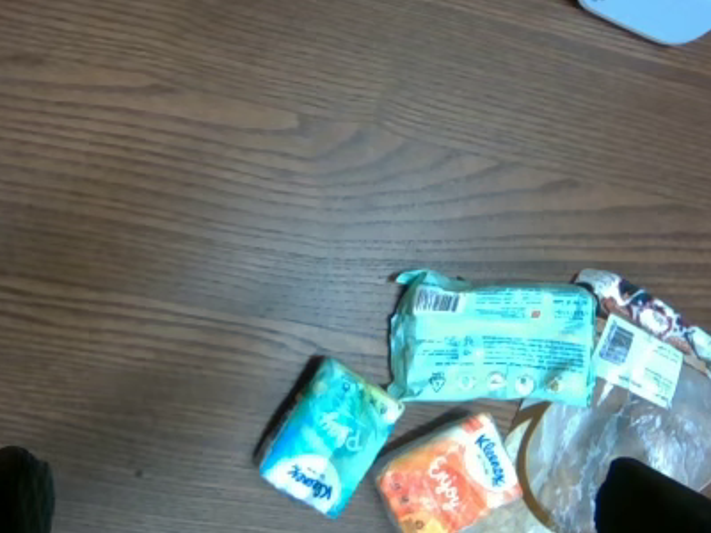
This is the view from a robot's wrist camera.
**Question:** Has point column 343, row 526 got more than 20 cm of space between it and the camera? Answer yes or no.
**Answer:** yes

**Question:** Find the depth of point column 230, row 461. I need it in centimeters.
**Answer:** 32.3 cm

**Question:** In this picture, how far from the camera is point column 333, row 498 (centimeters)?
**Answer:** 30.9 cm

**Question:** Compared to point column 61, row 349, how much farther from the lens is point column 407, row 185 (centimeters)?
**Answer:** 5.2 cm

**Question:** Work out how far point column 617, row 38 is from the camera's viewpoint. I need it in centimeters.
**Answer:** 39.7 cm

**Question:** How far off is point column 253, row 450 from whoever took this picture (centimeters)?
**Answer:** 32.7 cm

